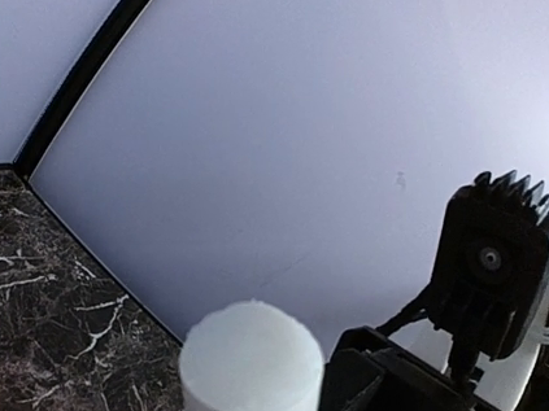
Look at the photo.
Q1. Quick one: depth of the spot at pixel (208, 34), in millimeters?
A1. Roughly 649 mm

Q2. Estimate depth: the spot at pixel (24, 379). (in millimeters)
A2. Roughly 381 mm

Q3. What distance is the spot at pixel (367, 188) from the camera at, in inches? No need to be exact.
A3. Roughly 25 in

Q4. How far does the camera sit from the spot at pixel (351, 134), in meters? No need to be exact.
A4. Roughly 0.63 m

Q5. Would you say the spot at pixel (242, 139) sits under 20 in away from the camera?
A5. No

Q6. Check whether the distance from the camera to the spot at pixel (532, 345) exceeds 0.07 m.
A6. Yes

